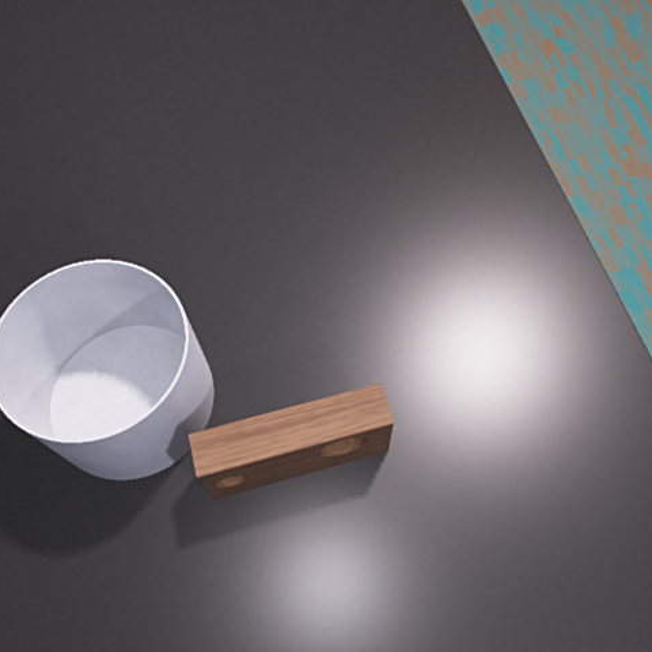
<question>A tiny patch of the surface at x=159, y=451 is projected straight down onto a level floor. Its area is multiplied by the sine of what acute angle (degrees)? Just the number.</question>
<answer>1</answer>
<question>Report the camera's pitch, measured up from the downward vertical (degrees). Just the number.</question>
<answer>25</answer>
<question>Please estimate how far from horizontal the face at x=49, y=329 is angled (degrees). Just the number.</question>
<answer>89</answer>
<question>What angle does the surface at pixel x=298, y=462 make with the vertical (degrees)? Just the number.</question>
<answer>0</answer>
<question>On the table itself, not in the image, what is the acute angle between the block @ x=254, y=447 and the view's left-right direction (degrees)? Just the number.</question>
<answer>15</answer>
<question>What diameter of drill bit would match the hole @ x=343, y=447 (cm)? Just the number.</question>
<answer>3</answer>
